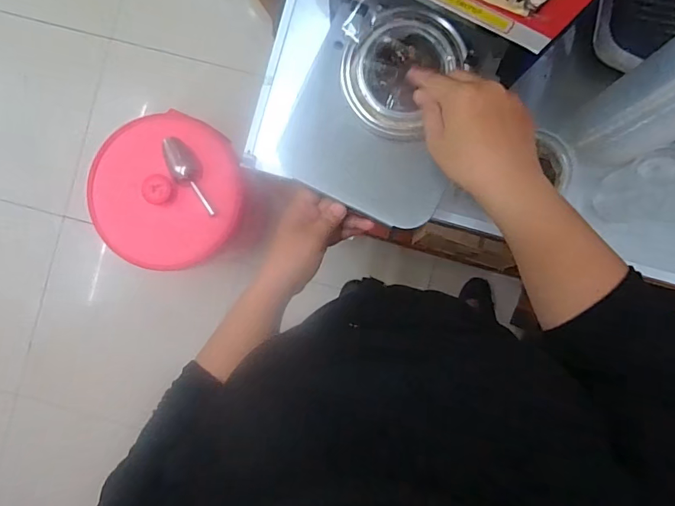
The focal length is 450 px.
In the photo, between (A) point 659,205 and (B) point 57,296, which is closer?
(A) point 659,205

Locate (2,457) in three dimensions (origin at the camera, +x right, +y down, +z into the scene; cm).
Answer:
(-102.5, 62.5, 136.3)

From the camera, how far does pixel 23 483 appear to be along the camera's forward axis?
137.7cm

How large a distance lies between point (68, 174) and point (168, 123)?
2.287 ft

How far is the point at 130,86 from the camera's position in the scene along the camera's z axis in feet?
4.829

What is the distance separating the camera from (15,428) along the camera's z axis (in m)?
1.382

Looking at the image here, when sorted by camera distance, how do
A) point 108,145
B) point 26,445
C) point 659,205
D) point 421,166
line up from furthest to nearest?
1. point 26,445
2. point 108,145
3. point 659,205
4. point 421,166

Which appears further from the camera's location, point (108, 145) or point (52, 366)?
point (52, 366)

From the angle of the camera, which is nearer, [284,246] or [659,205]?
[284,246]

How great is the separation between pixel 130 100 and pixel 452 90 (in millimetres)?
1378

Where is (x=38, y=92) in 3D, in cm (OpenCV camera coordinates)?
(-97.9, -52.6, 146.0)

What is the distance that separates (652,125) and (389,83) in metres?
0.285

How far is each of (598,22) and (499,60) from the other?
18.7 centimetres

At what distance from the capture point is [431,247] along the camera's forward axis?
1138mm

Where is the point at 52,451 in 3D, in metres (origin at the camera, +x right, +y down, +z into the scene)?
(-0.913, 0.639, 1.429)

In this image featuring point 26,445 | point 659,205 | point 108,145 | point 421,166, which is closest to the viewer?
point 421,166

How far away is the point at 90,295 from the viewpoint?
1477mm

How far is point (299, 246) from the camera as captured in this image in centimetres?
44.8

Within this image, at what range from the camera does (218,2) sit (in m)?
1.460

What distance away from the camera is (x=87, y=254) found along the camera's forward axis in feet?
4.828

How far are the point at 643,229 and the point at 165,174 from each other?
2.754 ft

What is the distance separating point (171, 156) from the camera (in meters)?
0.924

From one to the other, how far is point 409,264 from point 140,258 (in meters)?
0.743
